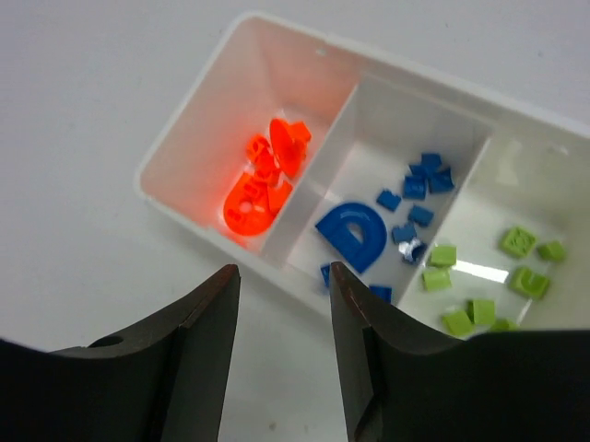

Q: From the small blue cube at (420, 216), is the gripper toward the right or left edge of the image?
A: left
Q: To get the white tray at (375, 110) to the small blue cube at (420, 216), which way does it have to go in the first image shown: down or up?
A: down
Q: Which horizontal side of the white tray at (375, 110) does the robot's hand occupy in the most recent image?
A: left
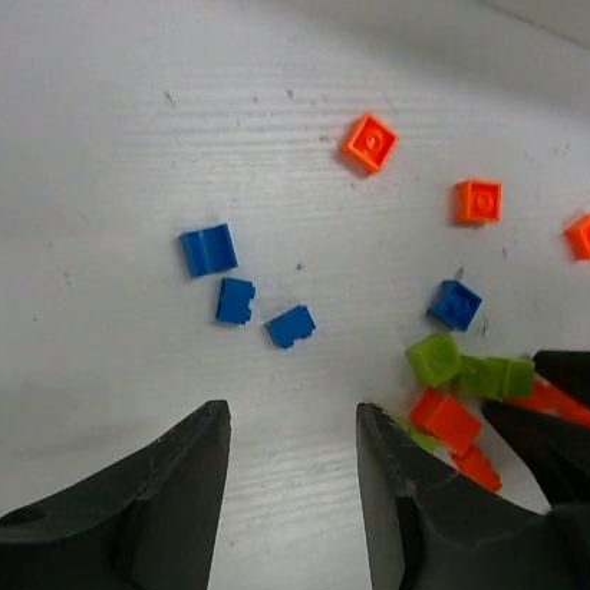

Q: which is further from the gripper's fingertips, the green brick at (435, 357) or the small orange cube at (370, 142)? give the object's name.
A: small orange cube
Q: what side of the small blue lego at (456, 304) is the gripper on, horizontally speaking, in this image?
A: left
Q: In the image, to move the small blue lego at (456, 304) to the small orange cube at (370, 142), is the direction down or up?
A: up
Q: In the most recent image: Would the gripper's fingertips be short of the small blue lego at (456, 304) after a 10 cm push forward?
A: no
